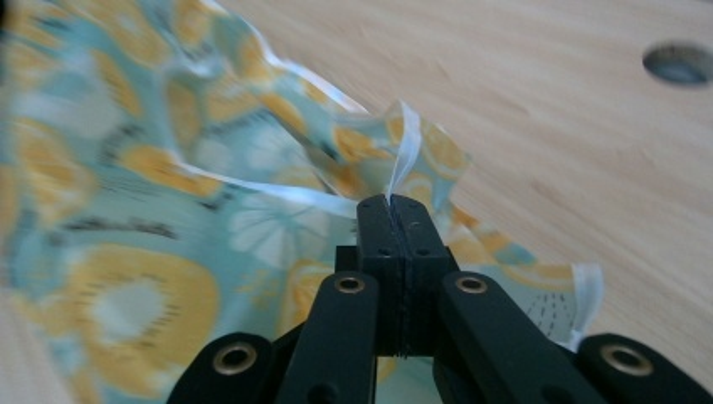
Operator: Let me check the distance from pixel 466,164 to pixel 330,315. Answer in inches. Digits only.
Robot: 8.4
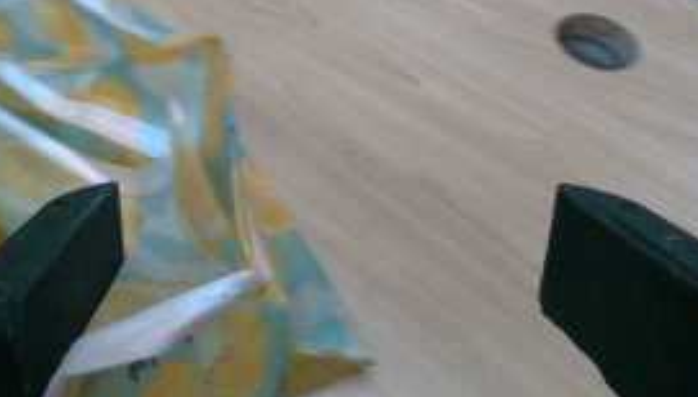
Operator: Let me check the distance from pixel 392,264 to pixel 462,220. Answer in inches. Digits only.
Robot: 1.6
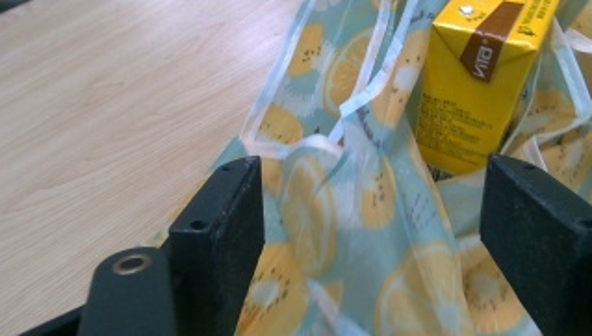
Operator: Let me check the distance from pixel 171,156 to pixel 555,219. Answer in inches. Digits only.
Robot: 9.5
